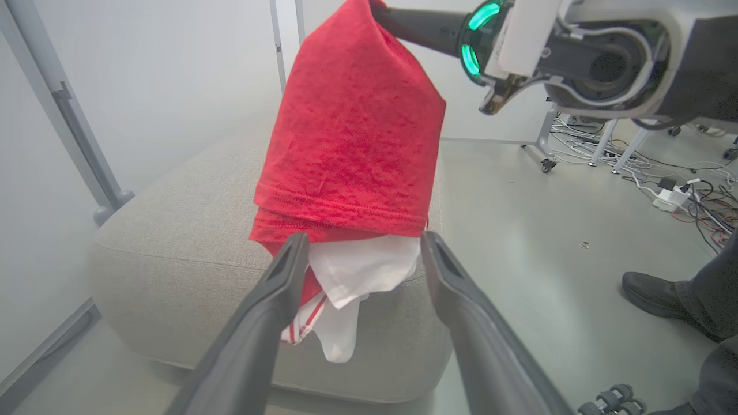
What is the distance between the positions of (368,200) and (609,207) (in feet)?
4.062

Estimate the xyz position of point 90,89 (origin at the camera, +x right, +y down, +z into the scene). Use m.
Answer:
(-0.591, -0.239, 0.575)

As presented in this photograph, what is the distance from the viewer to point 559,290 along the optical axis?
2.327 feet

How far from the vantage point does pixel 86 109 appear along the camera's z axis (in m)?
0.572

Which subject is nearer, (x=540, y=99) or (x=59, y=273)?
(x=59, y=273)

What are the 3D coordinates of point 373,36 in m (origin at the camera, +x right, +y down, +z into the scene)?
(0.004, -0.099, 0.169)

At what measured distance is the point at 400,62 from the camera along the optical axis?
174mm

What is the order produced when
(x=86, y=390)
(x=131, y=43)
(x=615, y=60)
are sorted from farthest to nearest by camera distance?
(x=131, y=43)
(x=86, y=390)
(x=615, y=60)

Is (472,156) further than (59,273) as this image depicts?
Yes

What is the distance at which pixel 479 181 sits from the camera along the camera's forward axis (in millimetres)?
1151

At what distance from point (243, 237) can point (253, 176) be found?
0.133 meters

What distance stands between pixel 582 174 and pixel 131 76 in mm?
1646

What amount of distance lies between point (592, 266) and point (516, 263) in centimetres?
21.9

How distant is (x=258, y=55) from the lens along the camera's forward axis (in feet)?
3.878

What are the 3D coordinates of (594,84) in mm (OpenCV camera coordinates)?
(121, -62, 146)

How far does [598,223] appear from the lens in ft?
3.091

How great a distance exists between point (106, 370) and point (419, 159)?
0.737 metres

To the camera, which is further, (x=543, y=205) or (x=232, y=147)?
(x=543, y=205)

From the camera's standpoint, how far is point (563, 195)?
1.086 m

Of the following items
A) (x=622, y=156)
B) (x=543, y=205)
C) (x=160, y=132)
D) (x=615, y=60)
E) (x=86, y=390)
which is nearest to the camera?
(x=615, y=60)

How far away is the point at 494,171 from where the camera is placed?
123.3 centimetres

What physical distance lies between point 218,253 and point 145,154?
591mm

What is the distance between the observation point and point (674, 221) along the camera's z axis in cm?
96.3
